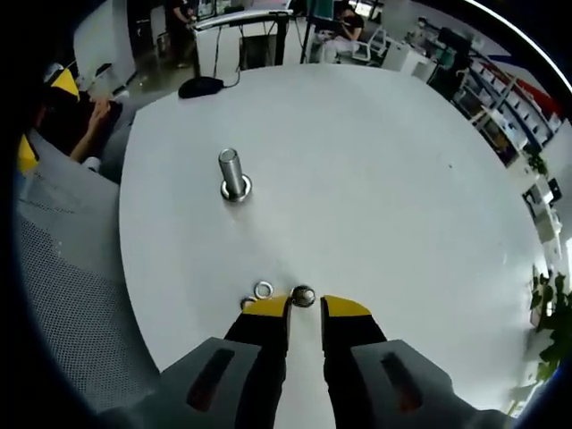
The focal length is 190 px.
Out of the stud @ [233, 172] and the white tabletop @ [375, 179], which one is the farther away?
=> The white tabletop.
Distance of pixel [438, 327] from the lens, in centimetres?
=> 16.1 centimetres or so.
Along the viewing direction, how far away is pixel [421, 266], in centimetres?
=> 19.9 centimetres from the camera.
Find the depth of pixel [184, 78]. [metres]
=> It's about 1.783 metres away.
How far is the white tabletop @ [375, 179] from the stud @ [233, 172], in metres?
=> Straight line: 0.191 metres.
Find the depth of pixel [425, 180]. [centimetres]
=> The camera is 27.1 centimetres from pixel [425, 180].
